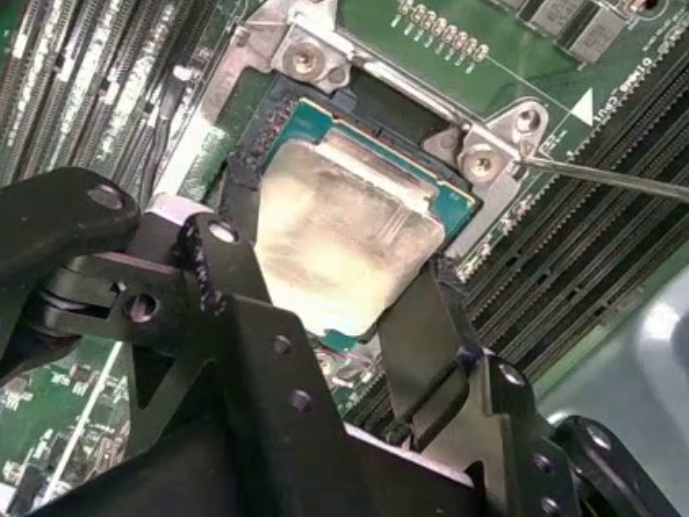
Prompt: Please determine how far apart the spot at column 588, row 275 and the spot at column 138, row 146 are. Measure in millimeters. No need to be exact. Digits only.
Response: 118

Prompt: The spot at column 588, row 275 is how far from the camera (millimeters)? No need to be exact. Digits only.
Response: 174

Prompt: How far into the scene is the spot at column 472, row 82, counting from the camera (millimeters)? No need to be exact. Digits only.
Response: 145

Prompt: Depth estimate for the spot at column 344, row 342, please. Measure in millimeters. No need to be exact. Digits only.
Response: 163

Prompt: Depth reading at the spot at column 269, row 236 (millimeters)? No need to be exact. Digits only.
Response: 146

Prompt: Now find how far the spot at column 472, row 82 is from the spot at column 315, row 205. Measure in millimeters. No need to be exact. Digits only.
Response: 43

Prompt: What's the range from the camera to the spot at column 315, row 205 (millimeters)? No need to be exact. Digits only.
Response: 141

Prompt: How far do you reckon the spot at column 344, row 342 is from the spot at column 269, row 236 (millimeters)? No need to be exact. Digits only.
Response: 35

